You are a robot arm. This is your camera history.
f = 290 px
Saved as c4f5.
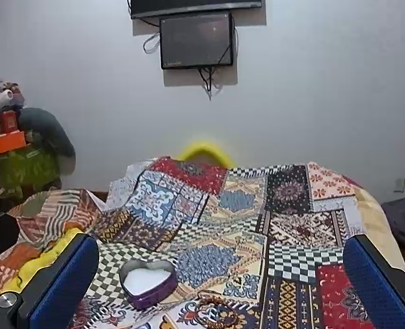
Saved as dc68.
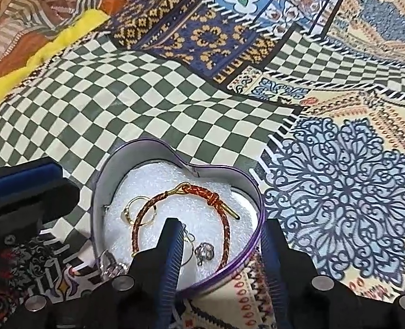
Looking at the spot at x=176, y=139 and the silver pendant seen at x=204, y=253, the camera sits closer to the silver pendant seen at x=204, y=253.
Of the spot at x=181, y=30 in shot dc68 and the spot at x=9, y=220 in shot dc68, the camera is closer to the spot at x=9, y=220 in shot dc68.
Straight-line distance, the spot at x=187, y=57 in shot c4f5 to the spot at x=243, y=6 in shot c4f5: 0.4 metres.
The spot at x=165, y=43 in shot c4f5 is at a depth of 1.5 metres.
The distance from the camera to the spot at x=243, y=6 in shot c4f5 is 1.4 metres.
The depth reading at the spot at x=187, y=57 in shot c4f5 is 1.5 metres.
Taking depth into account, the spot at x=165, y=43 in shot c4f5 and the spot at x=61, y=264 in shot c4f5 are 1.6 metres apart.
